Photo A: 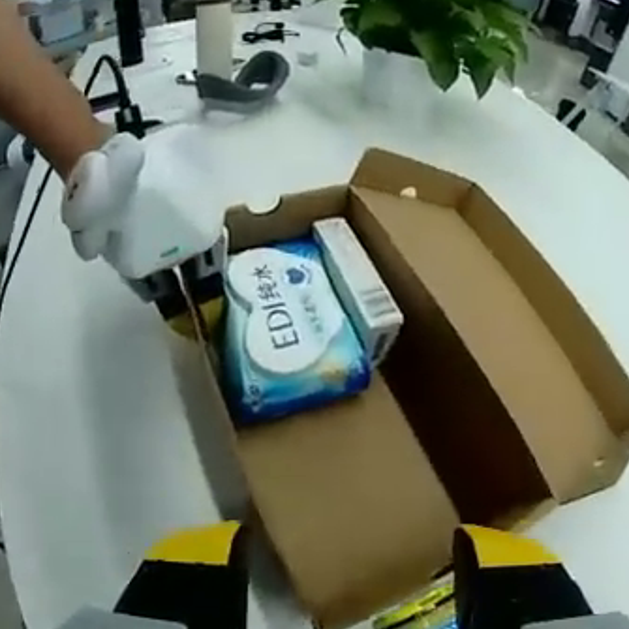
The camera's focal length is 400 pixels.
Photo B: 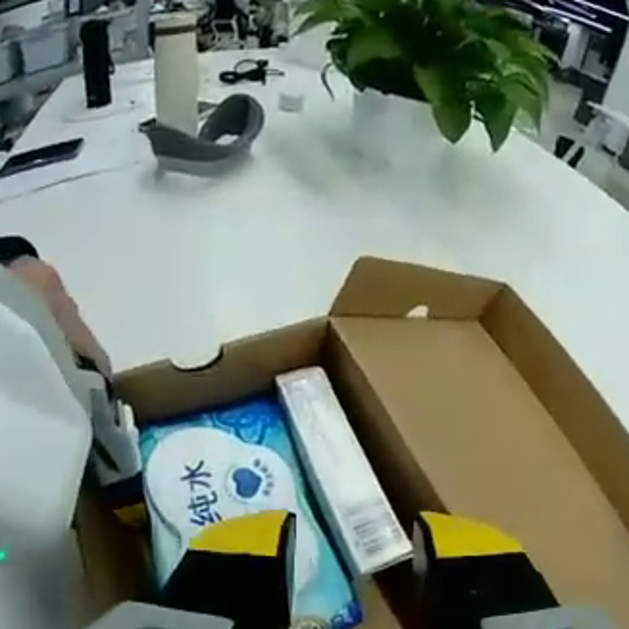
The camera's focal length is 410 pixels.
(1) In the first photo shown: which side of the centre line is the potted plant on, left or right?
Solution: right
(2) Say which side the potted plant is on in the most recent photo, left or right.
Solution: right
